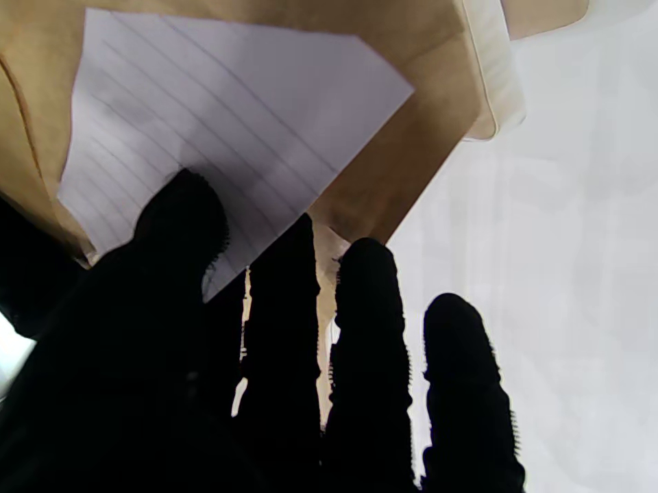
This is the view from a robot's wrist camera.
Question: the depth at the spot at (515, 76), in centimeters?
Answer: About 40.2 cm.

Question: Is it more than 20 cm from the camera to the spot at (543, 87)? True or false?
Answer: true

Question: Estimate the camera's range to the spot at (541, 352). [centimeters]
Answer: 45.6 cm from the camera.

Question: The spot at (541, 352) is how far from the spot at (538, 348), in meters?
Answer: 0.005 m

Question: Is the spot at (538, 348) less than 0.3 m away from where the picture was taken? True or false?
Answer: false

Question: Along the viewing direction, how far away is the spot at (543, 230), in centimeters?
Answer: It's about 42.2 cm away.

